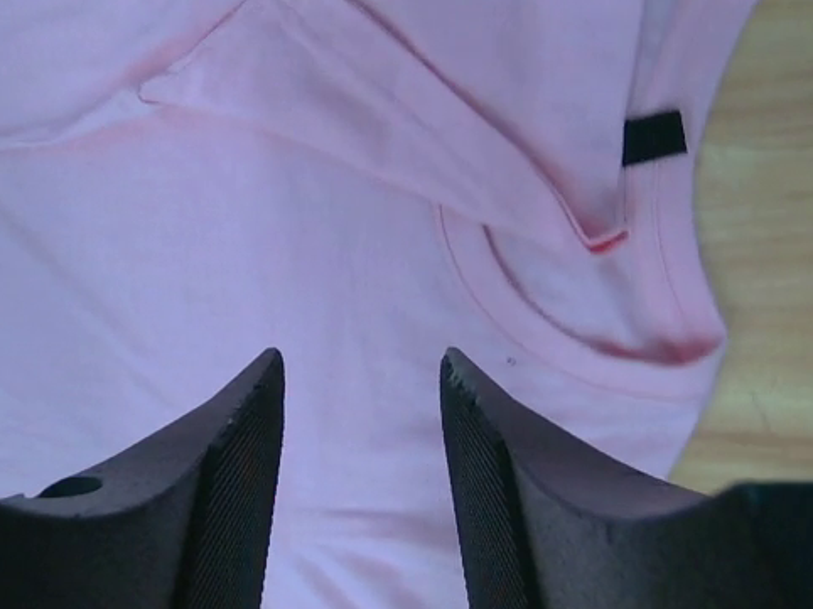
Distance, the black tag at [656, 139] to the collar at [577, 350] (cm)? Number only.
8.4
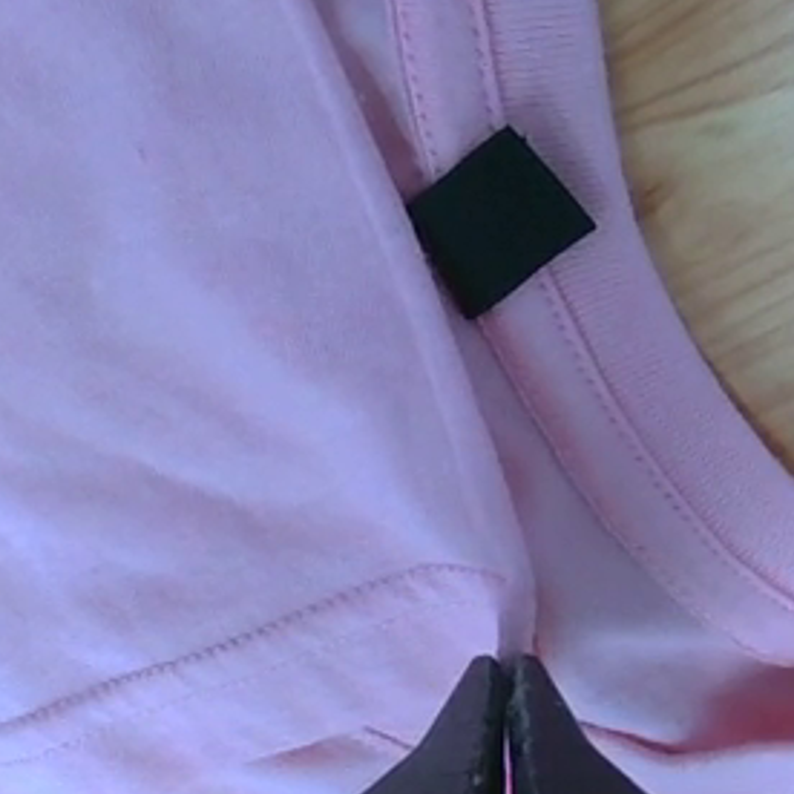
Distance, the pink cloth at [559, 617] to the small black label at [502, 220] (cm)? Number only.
5.8
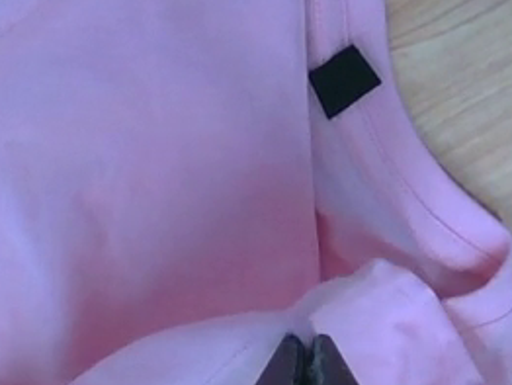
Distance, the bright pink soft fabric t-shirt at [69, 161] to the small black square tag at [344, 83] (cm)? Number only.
9.7
